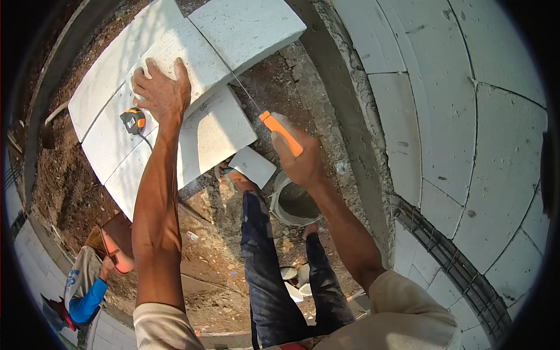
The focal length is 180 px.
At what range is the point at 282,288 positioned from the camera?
0.518m

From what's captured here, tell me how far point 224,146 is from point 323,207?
12.12 inches

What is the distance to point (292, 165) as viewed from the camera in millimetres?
306

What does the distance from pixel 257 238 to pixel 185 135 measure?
0.444 meters

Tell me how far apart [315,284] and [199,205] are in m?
0.751

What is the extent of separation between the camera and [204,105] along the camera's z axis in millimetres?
418

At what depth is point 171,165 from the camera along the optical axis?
257mm

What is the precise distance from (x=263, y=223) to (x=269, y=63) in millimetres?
732

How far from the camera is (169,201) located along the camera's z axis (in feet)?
0.761

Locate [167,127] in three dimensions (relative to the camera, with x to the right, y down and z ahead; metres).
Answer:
(-0.203, -0.083, 0.268)

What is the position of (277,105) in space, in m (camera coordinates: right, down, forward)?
(-0.017, -0.337, 0.847)

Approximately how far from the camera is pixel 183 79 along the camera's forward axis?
281 millimetres

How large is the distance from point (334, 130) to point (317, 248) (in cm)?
62.3

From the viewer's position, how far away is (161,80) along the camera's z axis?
25.6 centimetres

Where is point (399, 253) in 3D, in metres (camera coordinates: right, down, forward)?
(0.774, 0.518, 0.906)

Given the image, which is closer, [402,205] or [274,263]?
[274,263]

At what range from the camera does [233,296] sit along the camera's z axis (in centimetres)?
162.0

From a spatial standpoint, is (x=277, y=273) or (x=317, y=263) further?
(x=317, y=263)

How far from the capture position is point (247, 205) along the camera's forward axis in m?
0.775

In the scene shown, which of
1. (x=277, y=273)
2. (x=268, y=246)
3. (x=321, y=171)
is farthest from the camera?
(x=268, y=246)

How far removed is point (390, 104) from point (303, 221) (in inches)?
25.57

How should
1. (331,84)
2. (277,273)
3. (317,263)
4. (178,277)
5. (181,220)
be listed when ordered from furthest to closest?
(181,220) → (317,263) → (331,84) → (277,273) → (178,277)

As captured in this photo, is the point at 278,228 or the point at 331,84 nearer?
the point at 331,84
